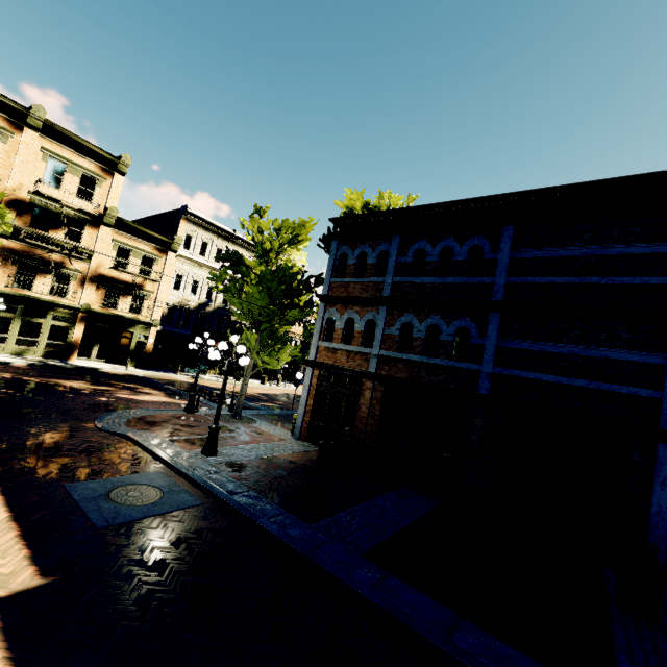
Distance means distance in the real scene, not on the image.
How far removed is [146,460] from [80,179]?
23.5 meters

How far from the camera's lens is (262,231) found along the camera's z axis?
15.5 m

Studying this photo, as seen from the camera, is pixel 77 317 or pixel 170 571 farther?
pixel 77 317

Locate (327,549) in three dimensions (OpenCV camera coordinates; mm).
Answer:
(-107, 4030, 6215)

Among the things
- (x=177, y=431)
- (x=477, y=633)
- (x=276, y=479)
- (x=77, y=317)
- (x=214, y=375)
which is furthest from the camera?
(x=214, y=375)

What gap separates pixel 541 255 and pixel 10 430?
632 inches

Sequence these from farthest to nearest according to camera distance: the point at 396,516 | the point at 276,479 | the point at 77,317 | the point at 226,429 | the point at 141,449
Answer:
the point at 77,317 > the point at 226,429 > the point at 141,449 > the point at 276,479 > the point at 396,516

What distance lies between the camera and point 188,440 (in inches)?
440

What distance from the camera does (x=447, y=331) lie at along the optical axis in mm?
11148

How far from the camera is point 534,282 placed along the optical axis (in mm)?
9883

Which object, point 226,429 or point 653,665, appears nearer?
point 653,665

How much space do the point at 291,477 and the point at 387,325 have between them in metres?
6.25

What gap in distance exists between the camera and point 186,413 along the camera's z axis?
14.9 metres

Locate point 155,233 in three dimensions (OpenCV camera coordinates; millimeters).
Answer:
(-14244, -7979, 26734)

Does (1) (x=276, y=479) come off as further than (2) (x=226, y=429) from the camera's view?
No

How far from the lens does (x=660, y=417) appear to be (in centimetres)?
783

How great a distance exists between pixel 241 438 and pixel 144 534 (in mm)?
6830

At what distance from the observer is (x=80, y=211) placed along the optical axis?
2277 centimetres

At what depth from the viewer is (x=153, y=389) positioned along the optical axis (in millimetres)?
19906

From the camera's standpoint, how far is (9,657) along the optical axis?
3.41 metres

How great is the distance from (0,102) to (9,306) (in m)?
11.9

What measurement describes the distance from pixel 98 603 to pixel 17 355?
24235mm

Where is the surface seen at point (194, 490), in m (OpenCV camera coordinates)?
(-3.29, 3.71, 7.88)
